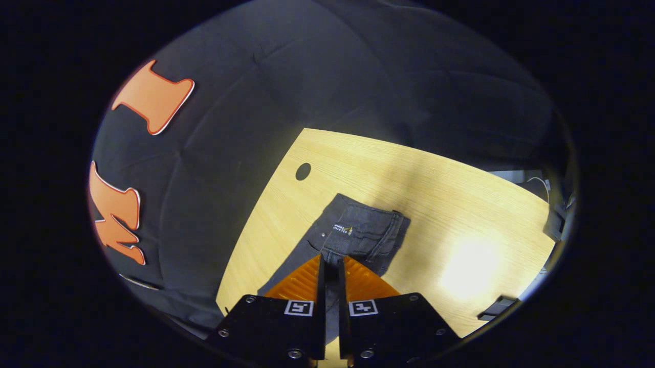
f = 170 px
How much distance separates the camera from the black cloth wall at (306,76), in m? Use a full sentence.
The black cloth wall at (306,76) lies at roughly 0.379 meters from the camera.
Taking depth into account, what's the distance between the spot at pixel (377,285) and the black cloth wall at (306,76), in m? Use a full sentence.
Going straight from the spot at pixel (377,285) to the black cloth wall at (306,76) covers 0.548 meters.
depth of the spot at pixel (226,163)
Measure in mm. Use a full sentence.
The camera is separated from the spot at pixel (226,163) by 359 millimeters.
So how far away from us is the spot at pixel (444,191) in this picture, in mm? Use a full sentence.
The camera sees the spot at pixel (444,191) at a depth of 207 millimeters.
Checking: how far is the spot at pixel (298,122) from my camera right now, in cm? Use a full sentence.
Relative to the camera, the spot at pixel (298,122) sits at a depth of 48.6 centimeters.
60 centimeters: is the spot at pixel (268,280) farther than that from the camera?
no
